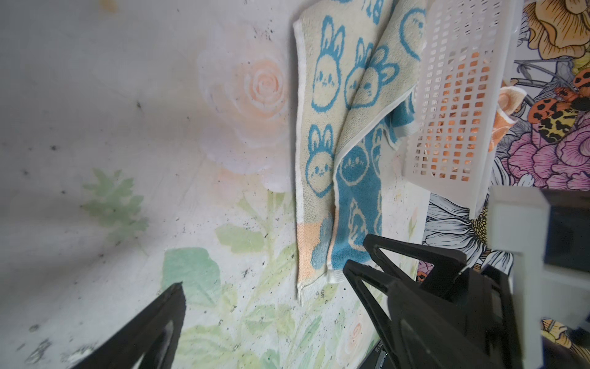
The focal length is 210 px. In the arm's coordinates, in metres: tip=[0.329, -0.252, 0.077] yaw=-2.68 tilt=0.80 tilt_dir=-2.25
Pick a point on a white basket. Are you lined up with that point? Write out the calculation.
White basket: pixel (449, 160)
Going straight down, the gripper lands at: (219, 245)
Error right in the image ~ 0.323 m
Error up in the image ~ 0.039 m
Image right, in the arm's axes = (cos(yaw), sin(yaw)) = (cos(-2.68), sin(-2.68)) = (-0.895, -0.445)
Image up, in the arm's axes = (-sin(yaw), cos(yaw)) = (0.445, -0.895)
Move = error right * image right + error up * image up = 0.323 * (-0.895, -0.445) + 0.039 * (0.445, -0.895) = (-0.272, -0.179) m
Target = tip + move = (0.329, -0.252) + (-0.272, -0.179) = (0.057, -0.431) m
Distance to move = sqrt((-0.272)**2 + (-0.179)**2) = 0.326 m
Lined up (within 0.02 m)? 0.326 >= 0.02, so no
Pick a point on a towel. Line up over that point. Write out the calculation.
Towel: pixel (359, 39)
Going straight down, the gripper lands at: (219, 245)
Error right in the image ~ 0.155 m
Error up in the image ~ 0.162 m
Image right, in the arm's axes = (cos(yaw), sin(yaw)) = (cos(-2.68), sin(-2.68)) = (-0.895, -0.445)
Image up, in the arm's axes = (-sin(yaw), cos(yaw)) = (0.445, -0.895)
Move = error right * image right + error up * image up = 0.155 * (-0.895, -0.445) + 0.162 * (0.445, -0.895) = (-0.067, -0.214) m
Target = tip + move = (0.329, -0.252) + (-0.067, -0.214) = (0.262, -0.466) m
Distance to move = sqrt((-0.067)**2 + (-0.214)**2) = 0.224 m
Lined up to begin with (within 0.02 m)? 0.224 >= 0.02, so no
